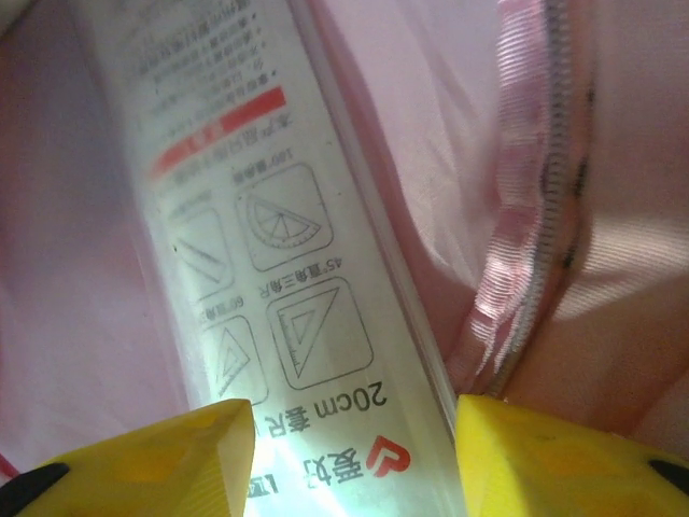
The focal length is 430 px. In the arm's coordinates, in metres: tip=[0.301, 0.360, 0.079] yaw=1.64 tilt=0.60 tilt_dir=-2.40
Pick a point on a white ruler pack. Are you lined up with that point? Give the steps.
White ruler pack: pixel (269, 259)
Spot straight below the gripper: (366, 408)
Error right in the image ≈ -0.026 m
Error up in the image ≈ 0.036 m
Image right, in the arm's axes = (cos(yaw), sin(yaw)) = (cos(1.64), sin(1.64)) = (-0.069, 0.998)
Image up, in the arm's axes = (-sin(yaw), cos(yaw)) = (-0.998, -0.069)
Move = error right × image right + error up × image up = -0.026 × (-0.069, 0.998) + 0.036 × (-0.998, -0.069) = (-0.034, -0.028) m
New position = tip + move = (0.301, 0.360) + (-0.034, -0.028) = (0.267, 0.332) m
Distance to move = √((-0.034)² + (-0.028)²) = 0.044 m
Lined up (within 0.02 m)? 0.044 ≥ 0.02, so no
